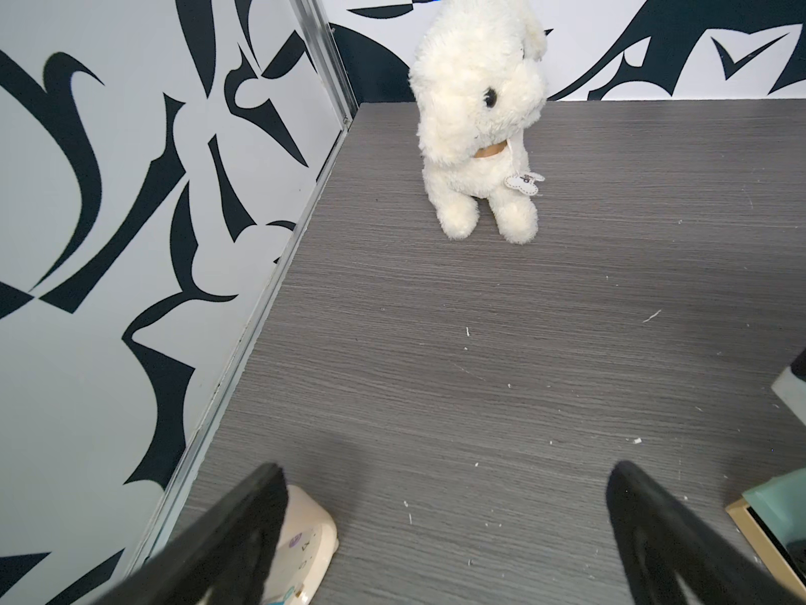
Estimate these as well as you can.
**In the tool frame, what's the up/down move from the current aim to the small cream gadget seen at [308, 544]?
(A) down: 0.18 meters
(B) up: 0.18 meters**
A

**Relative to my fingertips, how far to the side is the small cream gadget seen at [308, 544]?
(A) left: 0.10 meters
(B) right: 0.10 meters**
A

